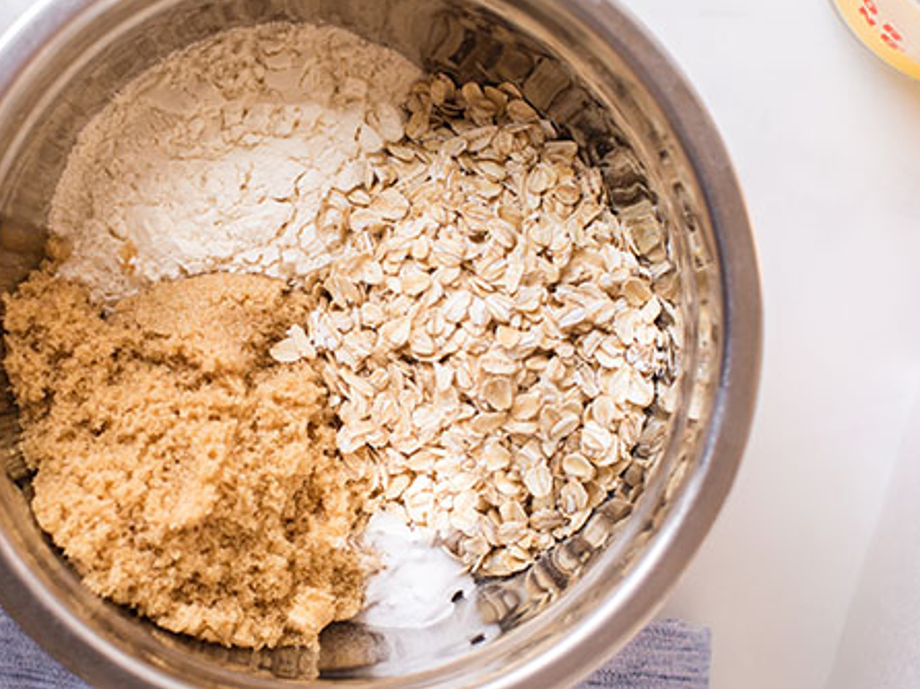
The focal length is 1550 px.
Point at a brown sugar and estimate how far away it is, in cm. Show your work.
Position in the image: (186, 454)
Opposite edges: (42, 273), (322, 628)
Size in pixels = √((322 - 42)² + (628 - 273)²) = 452 px
Actual size ≈ 10.8 cm
Depth = focal length × actual size / size in pixels = 1550 × 10.8 / 452 = 37.0 cm
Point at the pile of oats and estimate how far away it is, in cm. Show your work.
Position in the image: (487, 324)
Opposite edges: (467, 85), (512, 572)
Size in pixels = √((512 - 467)² + (572 - 85)²) = 489 px
Actual size ≈ 12.2 cm
Depth = focal length × actual size / size in pixels = 1550 × 12.2 / 489 = 38.7 cm
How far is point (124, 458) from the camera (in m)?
0.36
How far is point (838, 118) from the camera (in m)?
0.42
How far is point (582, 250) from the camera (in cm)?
38.8
